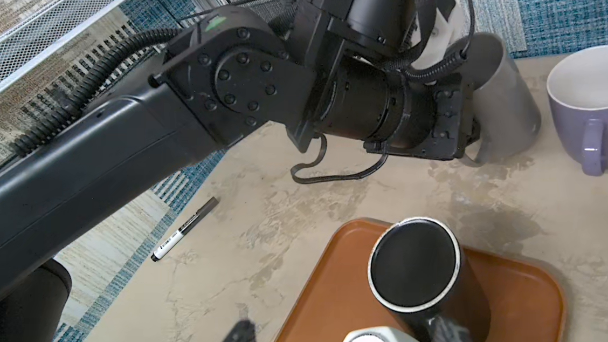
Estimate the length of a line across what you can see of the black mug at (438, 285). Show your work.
Physical span ≈ 7.0 cm
Opposite edges: (390, 311), (471, 268)
Span in pixels = sqrt((471 - 390)^2 + (311 - 268)^2) = 92 px
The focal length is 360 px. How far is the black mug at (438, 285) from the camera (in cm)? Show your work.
Distance from the camera = focal length * physical span / span in pixels = 360 * 7.0 / 92 = 27.4 cm
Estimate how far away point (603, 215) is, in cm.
34.5
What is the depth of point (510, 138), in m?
0.42
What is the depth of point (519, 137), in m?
0.42
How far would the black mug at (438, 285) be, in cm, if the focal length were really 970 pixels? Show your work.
Distance from the camera = focal length * physical span / span in pixels = 970 * 7.0 / 92 = 73.8 cm
